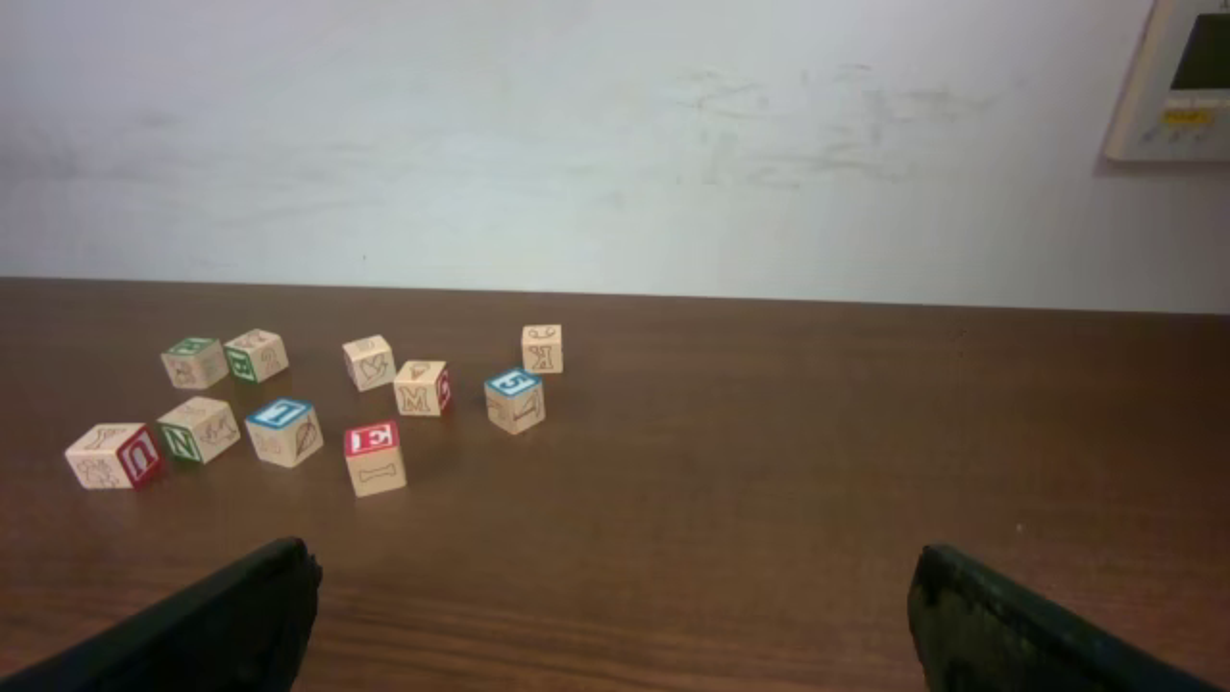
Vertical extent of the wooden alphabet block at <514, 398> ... 0.031 m
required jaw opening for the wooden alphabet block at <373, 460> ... 0.030 m
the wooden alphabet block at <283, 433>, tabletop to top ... 0.031 m
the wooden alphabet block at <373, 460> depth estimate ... 0.369 m
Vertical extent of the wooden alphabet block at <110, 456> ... 0.030 m
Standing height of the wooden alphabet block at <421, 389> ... 0.031 m
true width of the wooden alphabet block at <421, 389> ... 0.038 m
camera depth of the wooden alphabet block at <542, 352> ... 0.492 m
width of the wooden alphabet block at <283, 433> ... 0.041 m
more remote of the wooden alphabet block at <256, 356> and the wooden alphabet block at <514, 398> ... the wooden alphabet block at <256, 356>
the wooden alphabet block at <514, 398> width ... 0.038 m
